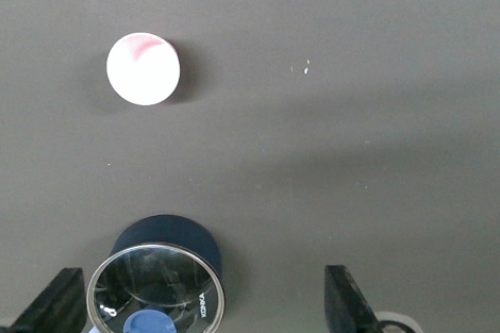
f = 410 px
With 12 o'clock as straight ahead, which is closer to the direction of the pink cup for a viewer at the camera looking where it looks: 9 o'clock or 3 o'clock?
9 o'clock.
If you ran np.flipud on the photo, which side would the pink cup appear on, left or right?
Left.
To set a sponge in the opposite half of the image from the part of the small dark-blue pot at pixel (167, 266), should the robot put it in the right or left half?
Right.
